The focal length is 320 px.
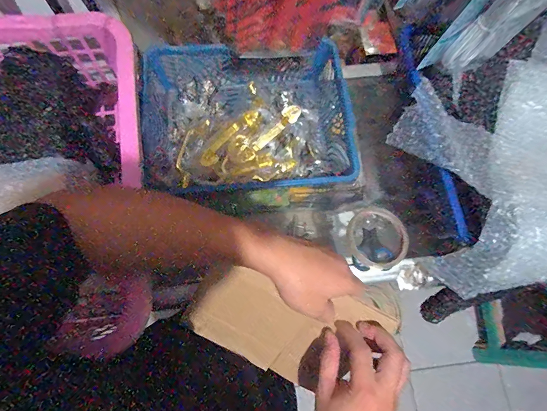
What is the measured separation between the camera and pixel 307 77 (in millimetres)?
494

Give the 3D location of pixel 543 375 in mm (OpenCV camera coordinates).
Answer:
(1078, 680, 1325)

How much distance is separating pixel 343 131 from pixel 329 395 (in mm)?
359

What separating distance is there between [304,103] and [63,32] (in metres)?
0.346

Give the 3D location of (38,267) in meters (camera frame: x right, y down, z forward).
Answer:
(-0.204, 0.054, 0.268)

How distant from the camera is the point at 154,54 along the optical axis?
1.483 feet

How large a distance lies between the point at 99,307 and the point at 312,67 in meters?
0.426

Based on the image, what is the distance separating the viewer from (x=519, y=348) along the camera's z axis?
1224 mm

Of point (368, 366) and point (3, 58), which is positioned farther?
point (3, 58)

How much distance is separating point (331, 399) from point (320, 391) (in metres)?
0.014

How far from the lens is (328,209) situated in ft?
2.215

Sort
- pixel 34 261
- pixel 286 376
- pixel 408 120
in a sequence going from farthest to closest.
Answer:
1. pixel 408 120
2. pixel 286 376
3. pixel 34 261

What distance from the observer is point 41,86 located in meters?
0.441

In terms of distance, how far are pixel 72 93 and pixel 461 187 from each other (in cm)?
55.9

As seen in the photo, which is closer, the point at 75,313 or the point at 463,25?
the point at 75,313

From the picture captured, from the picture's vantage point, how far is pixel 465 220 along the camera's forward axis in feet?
1.325

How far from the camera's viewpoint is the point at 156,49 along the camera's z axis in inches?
17.73

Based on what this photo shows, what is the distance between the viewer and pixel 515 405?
134.4 centimetres

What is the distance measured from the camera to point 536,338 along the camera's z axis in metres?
1.195

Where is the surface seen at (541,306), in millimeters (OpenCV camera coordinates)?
(966, 365, 1198)

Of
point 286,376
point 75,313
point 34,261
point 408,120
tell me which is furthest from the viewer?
point 408,120

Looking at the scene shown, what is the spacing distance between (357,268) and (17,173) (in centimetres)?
46.3
